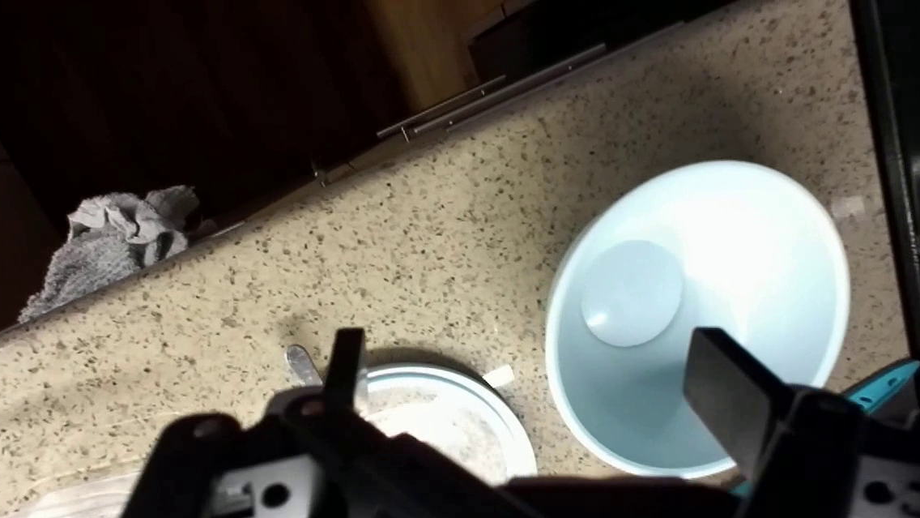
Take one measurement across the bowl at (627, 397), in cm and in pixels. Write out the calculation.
Real size ≈ 18.3 cm
Edges: (568, 428), (819, 203)
Apparent size = √((819 − 568)² + (428 − 203)²) = 337 px
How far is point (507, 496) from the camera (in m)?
0.085
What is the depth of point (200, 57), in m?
1.109
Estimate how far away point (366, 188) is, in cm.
35.8
